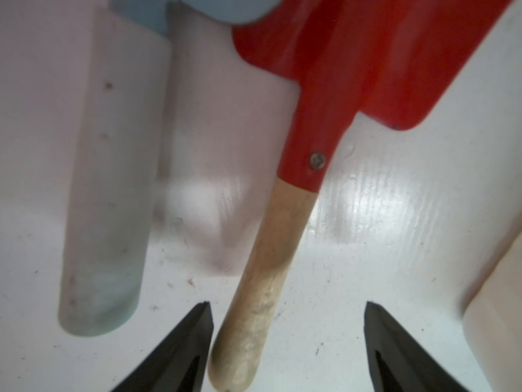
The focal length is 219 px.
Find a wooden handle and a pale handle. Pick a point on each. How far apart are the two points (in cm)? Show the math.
Wooden handle: pixel (264, 271), depth ≈ 8.0 cm
Pale handle: pixel (104, 237), depth ≈ 6.7 cm
Gap in the image plane ≈ 5.0 cm
Depth gap = 8.0 - 6.7 = 1.3 cm
Total distance = sqrt(gap in the image plane^2 + depth gap^2) = sqrt(5.0^2 + 1.3^2) = 5.2 cm
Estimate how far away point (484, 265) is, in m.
0.122
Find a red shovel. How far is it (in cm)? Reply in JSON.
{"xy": [361, 61], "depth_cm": 6.7}
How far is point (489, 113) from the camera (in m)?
0.081
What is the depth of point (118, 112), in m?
0.062
